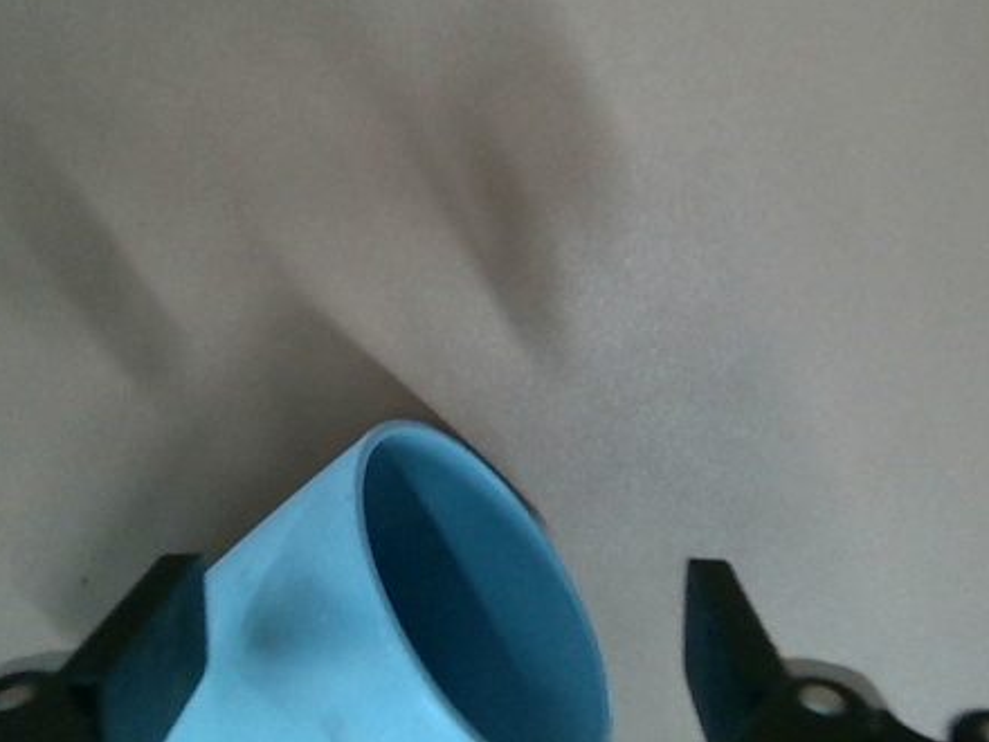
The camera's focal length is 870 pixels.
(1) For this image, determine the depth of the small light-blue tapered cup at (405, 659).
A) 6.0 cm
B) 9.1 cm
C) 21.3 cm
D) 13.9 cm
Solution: D
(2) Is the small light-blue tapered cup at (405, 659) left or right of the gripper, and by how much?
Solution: left: 0.5 cm
